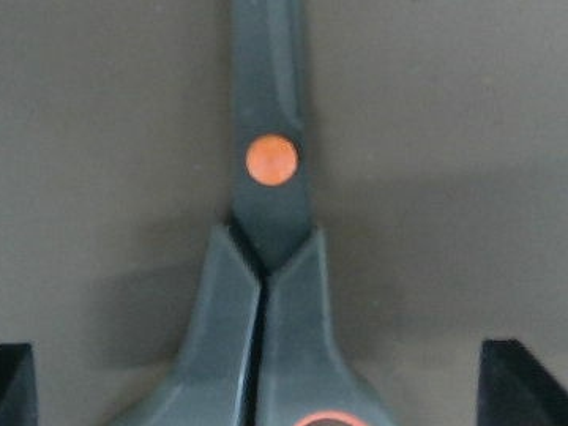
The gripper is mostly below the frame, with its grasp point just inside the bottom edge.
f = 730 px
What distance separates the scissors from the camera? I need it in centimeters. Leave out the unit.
17
